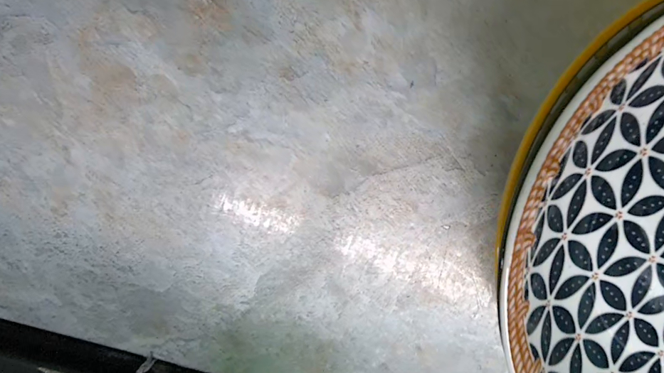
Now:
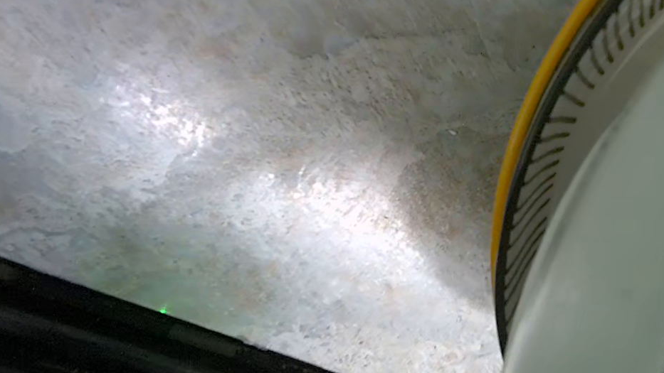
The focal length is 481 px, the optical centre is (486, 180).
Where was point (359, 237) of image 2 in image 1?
[390, 314]
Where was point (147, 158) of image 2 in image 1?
[242, 281]
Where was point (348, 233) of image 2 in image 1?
[382, 312]
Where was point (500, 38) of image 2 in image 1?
[469, 154]
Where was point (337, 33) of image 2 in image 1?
[353, 176]
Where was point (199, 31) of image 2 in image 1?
[265, 194]
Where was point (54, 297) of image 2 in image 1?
out of view
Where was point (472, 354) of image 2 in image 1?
out of view
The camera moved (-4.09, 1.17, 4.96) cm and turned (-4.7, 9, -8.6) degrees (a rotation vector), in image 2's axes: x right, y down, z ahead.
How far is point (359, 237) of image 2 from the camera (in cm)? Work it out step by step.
In image 1: (390, 314)
Lens distortion: small, but non-square pixels can throw off triangulation
Estimated depth ≈ 16.3 cm
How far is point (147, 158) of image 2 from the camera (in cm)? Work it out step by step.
In image 1: (242, 281)
Lens distortion: small, but non-square pixels can throw off triangulation
Estimated depth ≈ 13.7 cm
